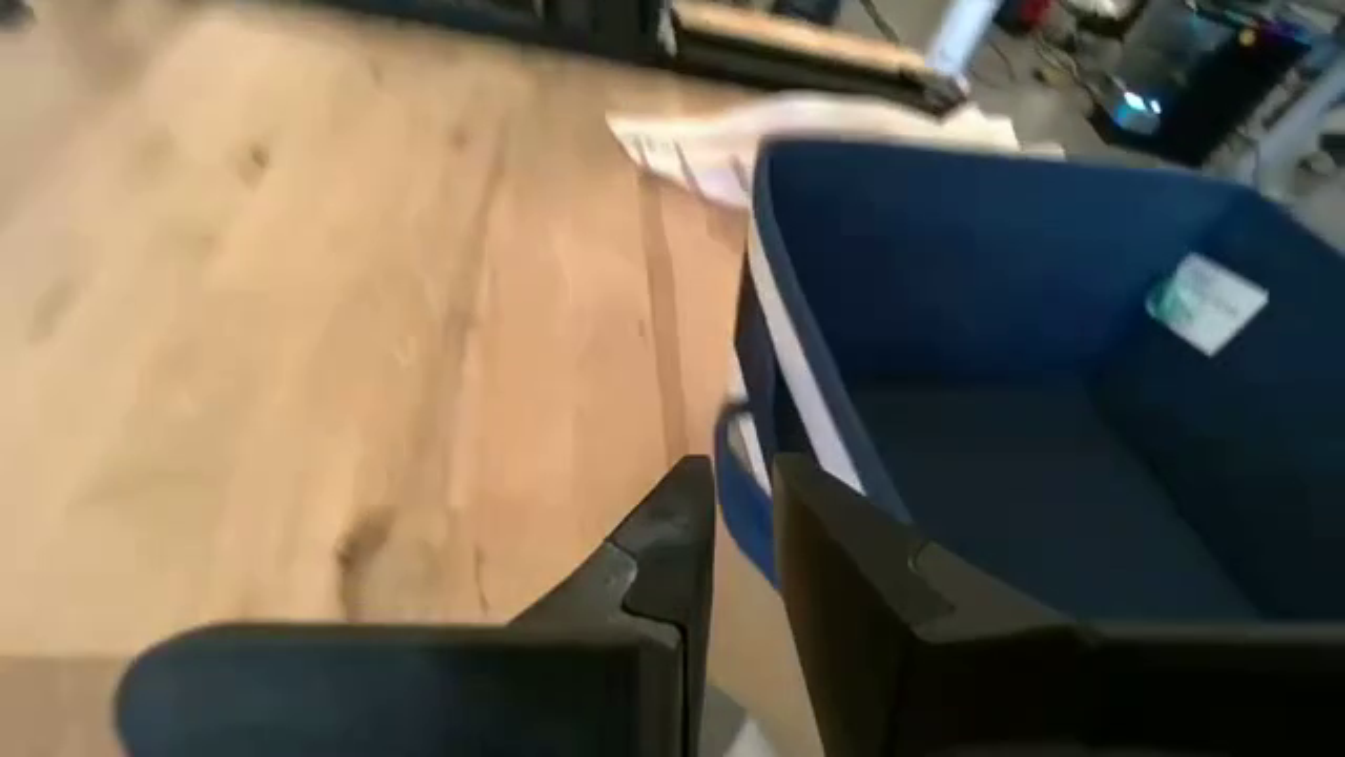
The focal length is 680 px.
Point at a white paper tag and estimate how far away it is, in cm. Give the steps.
Pixel: (1207, 301)
Edge pixels: (1173, 276), (1240, 326)
Apparent size = sqrt((1240 - 1173)**2 + (326 - 276)**2) = 84 px
Physical size ~ 4.0 cm
Depth = focal length * physical size / apparent size = 680 * 4.0 / 84 = 32.4 cm
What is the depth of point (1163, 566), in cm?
33.9
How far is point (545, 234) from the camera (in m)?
0.398
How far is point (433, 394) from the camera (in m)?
0.304
